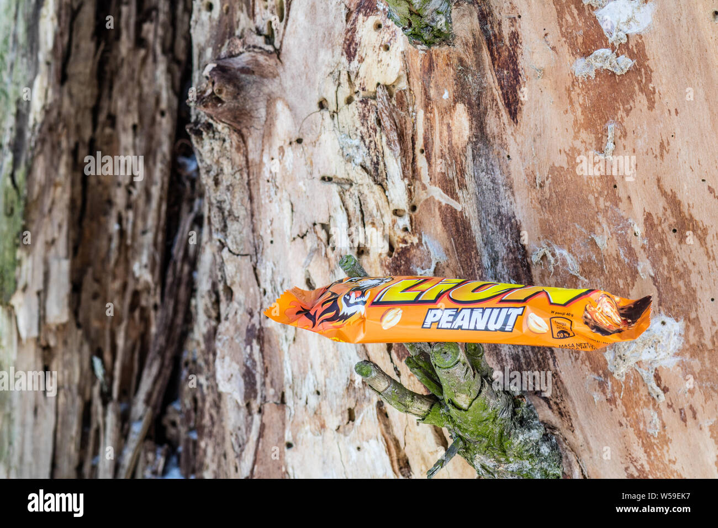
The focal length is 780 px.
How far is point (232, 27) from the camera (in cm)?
46.3
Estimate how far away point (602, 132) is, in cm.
36.7
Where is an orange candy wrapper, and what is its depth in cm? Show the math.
Location: (462, 311)
Edges: (270, 308), (649, 320)
Span in pixels = sqrt((649 - 270)^2 + (320 - 308)^2) = 379 px
Actual span: about 16.3 cm
Depth = focal length * actual span / span in pixels = 780 * 16.3 / 379 = 33.5 cm
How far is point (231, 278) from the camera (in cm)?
48.9
